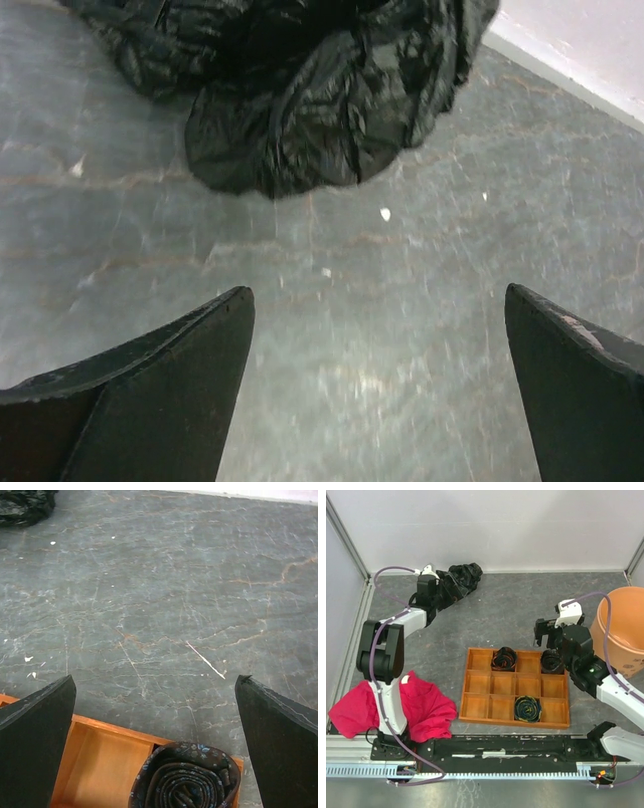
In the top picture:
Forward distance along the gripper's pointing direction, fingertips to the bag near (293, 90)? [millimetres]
Still 59 millimetres.

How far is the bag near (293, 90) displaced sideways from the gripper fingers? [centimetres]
Roughly 2.9 centimetres left for the bag near (293, 90).

